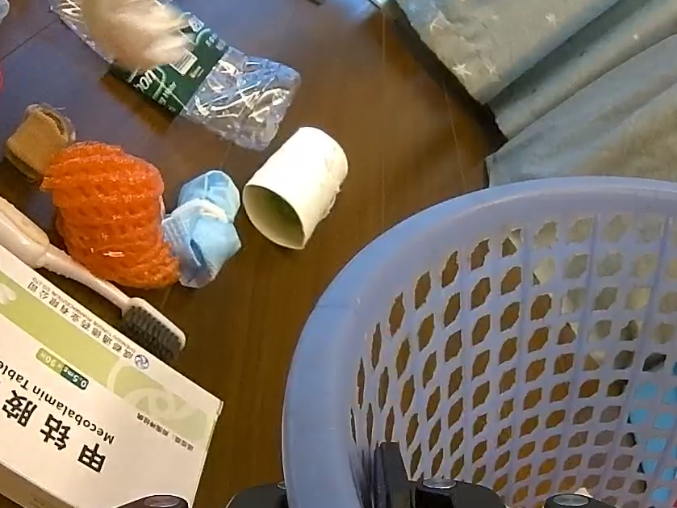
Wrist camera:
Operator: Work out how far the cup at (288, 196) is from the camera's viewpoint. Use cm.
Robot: About 38.5 centimeters from the camera.
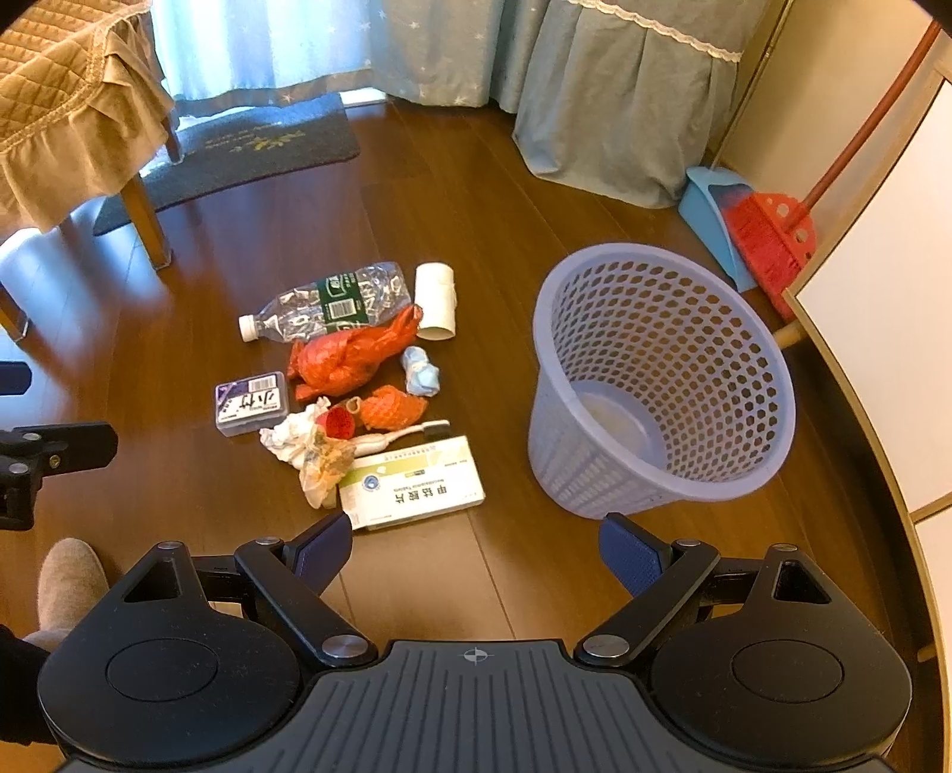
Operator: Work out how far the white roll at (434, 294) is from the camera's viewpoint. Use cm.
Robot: About 50.6 centimeters from the camera.
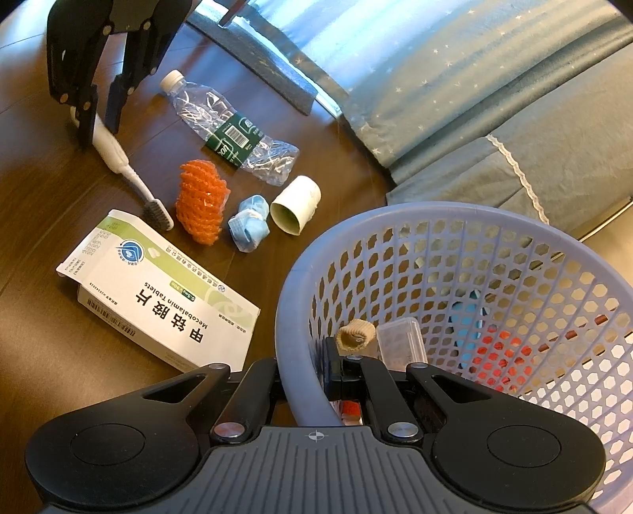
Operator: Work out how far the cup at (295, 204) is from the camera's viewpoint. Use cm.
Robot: About 38.7 centimeters from the camera.
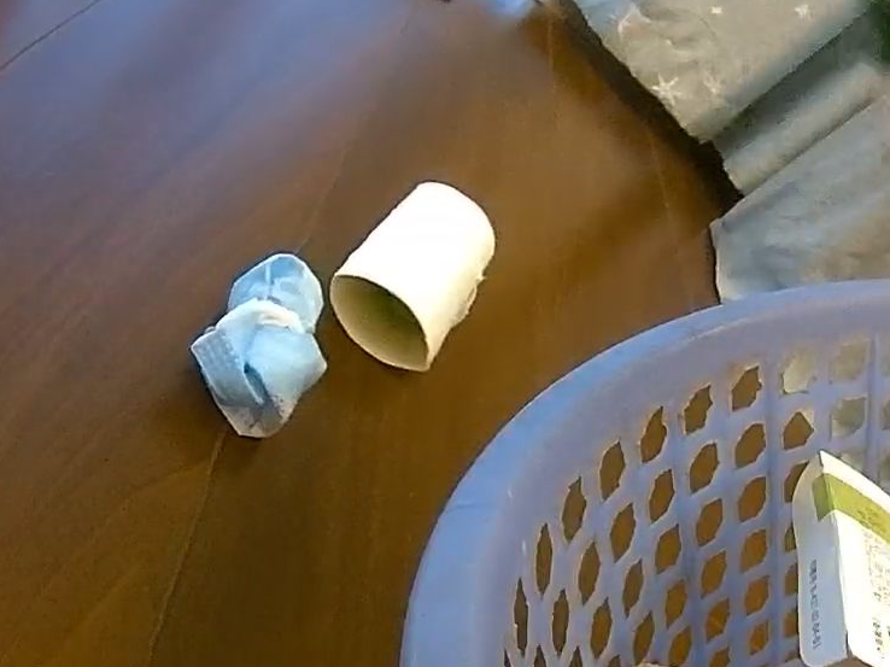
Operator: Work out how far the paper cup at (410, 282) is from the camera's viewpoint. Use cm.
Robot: About 29.9 centimeters from the camera.
